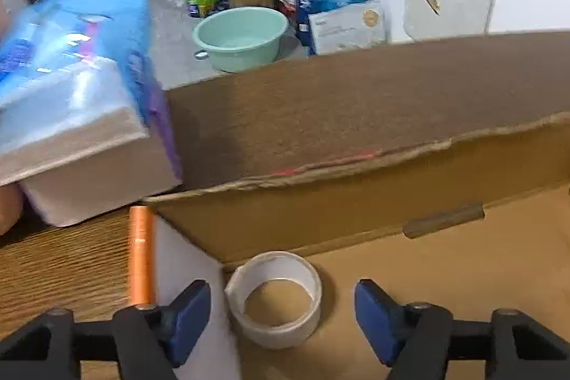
Q1. How wide do my fingers need to spread to hold the tape roll? I need it in centimeters.
A1. I'd put it at 4.5 cm.

Q2. In this picture, how far from the camera is the tape roll? I need it in centimeters.
A2. Estimated at 20.0 cm.

